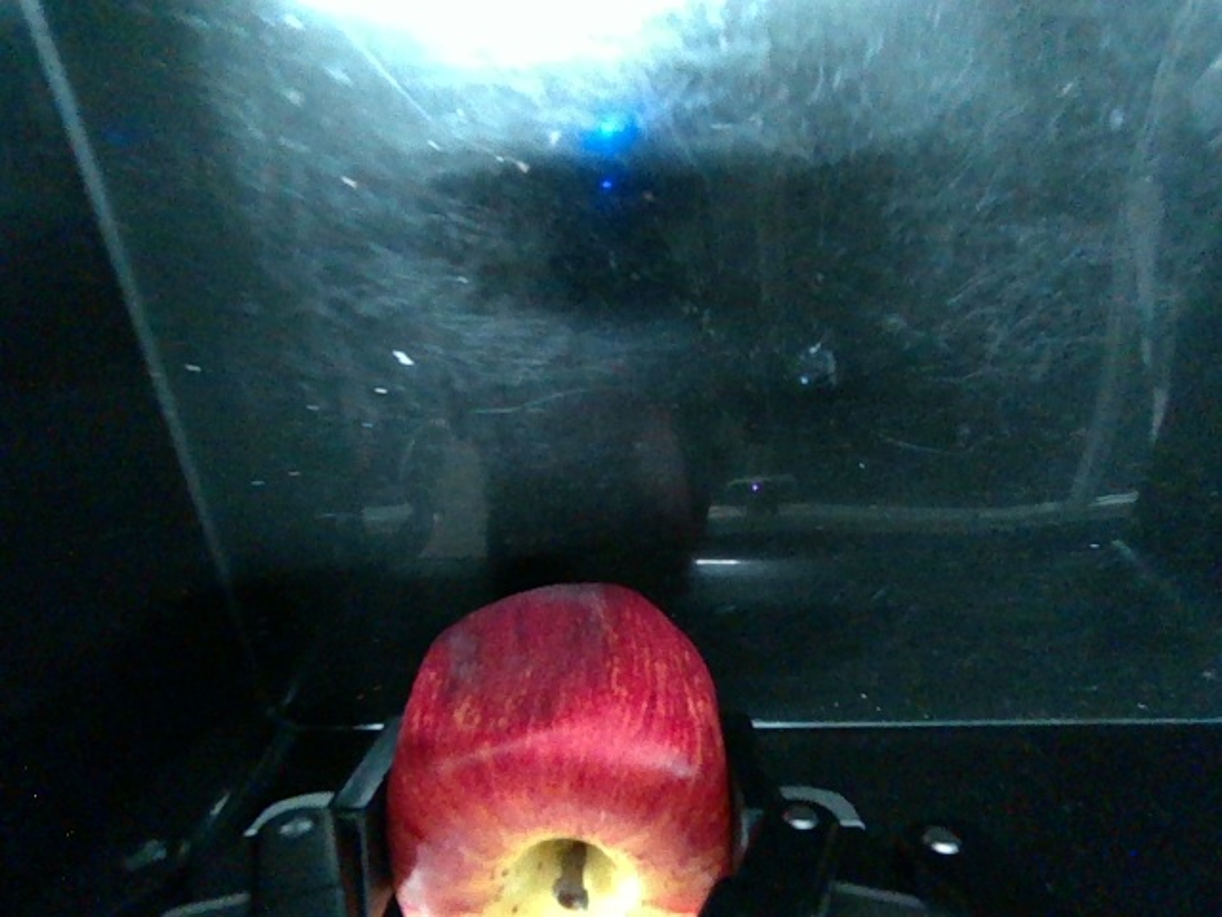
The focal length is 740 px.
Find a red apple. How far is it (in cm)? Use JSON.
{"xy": [558, 717], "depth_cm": 12.6}
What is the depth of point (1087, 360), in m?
0.162
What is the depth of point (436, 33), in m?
0.136
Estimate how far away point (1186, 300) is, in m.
0.156
